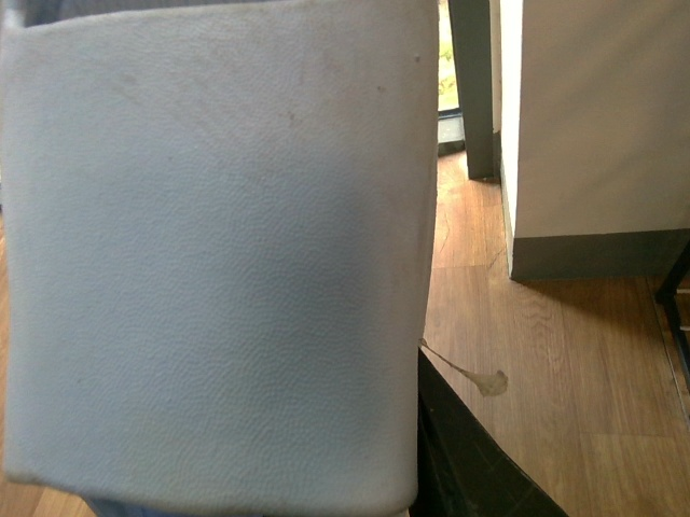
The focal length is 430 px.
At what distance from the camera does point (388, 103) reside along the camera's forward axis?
0.211ft

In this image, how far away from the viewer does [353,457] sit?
63mm

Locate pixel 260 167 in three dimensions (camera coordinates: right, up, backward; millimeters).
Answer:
(-12, 13, -60)

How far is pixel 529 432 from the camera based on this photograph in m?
0.572

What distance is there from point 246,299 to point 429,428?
0.116 ft

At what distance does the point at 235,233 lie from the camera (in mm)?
60

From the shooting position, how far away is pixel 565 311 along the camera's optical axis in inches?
25.72

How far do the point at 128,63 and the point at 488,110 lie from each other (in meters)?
0.720

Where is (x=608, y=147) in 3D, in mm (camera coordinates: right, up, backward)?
(291, 130, -471)

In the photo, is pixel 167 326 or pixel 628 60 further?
pixel 628 60

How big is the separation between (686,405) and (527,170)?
0.367 meters

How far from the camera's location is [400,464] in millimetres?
65

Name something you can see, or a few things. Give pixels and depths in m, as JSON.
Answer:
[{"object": "pale blue slide sandal", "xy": [215, 259], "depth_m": 0.060}]

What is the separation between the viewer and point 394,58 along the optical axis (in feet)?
0.210

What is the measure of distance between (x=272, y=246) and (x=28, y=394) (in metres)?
0.047

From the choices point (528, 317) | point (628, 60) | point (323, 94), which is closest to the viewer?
point (323, 94)

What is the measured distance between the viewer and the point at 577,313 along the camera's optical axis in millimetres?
647

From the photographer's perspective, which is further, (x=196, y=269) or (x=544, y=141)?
(x=544, y=141)
